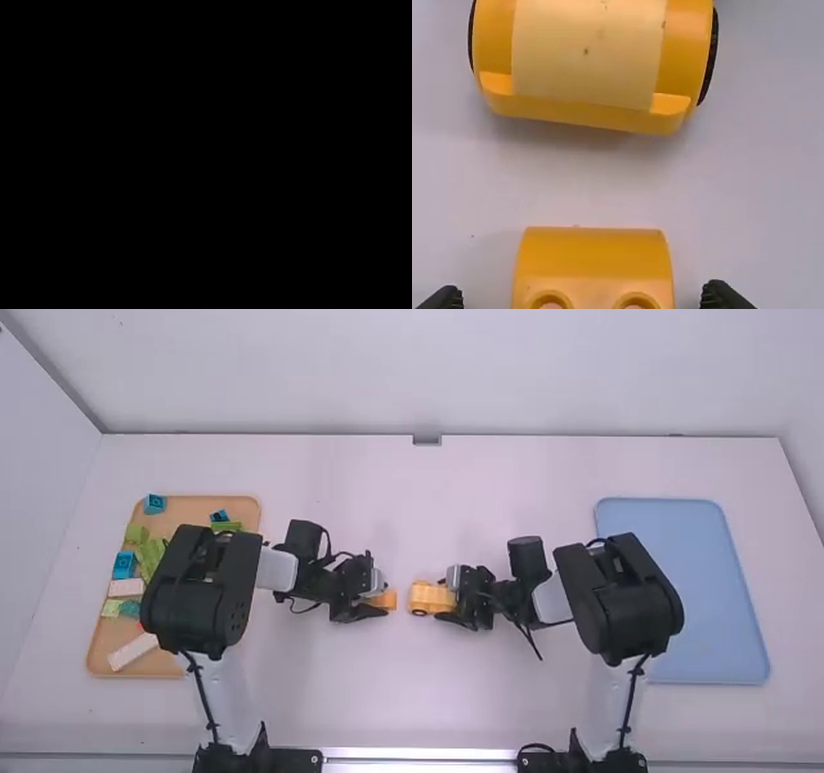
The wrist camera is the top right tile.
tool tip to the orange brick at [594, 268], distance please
About 15 mm

